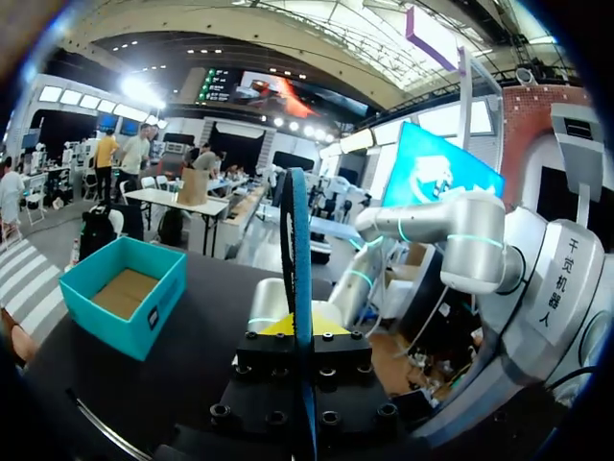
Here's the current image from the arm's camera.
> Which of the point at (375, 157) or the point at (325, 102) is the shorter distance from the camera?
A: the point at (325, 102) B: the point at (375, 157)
B: the point at (375, 157)
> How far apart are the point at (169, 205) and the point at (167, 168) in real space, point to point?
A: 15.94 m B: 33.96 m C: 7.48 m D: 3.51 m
D: 3.51 m
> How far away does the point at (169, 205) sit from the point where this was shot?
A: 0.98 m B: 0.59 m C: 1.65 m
C: 1.65 m
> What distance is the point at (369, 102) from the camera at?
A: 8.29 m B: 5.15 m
B: 5.15 m
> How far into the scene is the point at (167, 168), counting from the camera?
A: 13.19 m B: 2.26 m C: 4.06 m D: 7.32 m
C: 4.06 m
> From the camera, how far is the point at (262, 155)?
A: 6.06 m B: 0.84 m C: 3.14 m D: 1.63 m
A: 6.06 m
